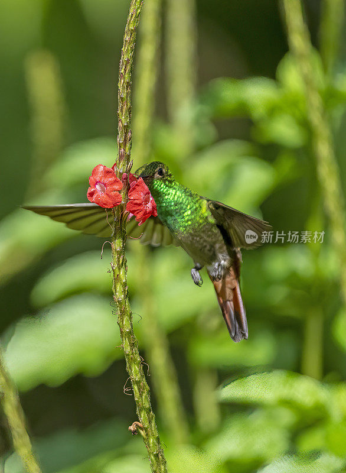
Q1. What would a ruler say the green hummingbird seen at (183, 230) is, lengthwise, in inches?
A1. Maybe 4.0 inches.

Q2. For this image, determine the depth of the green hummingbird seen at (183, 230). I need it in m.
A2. Maybe 0.373 meters.

